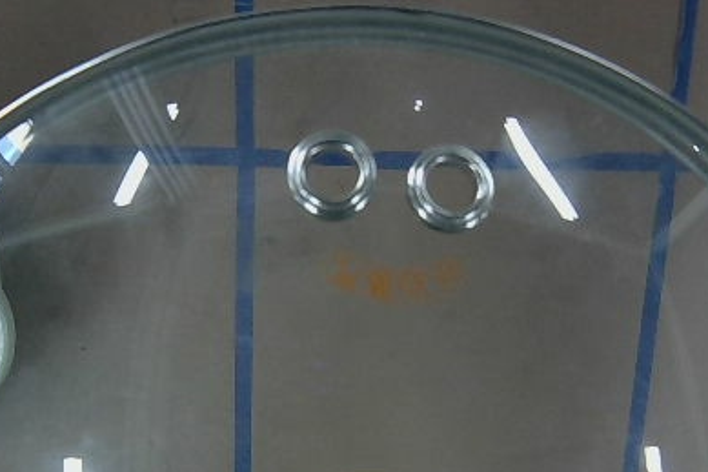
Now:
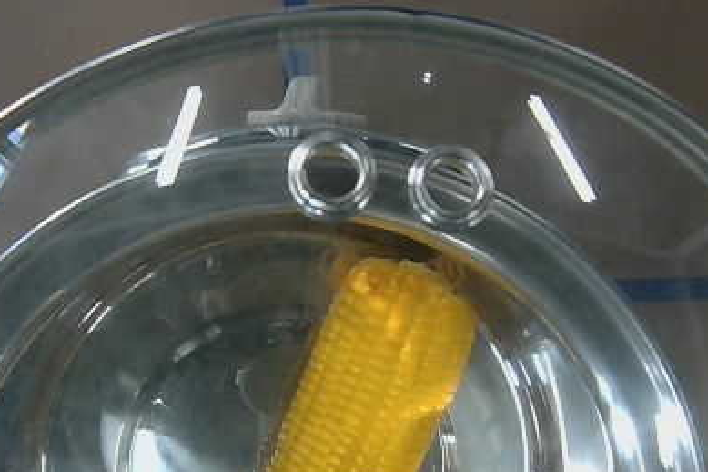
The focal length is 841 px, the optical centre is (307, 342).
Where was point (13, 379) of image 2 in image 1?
out of view
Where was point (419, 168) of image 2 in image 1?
moved
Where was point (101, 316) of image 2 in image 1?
out of view
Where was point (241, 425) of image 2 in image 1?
out of view
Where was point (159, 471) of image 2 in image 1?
out of view
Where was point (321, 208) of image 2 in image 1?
moved
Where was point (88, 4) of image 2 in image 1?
out of view
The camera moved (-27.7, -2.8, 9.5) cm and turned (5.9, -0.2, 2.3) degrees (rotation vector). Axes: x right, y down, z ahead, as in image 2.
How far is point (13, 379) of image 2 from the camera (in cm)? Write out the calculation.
In image 1: out of view, so can't triangulate
Estimated depth ≈ 24.3 cm
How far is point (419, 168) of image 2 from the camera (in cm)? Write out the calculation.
In image 1: it moved, so can't triangulate
Estimated depth ≈ 20.7 cm
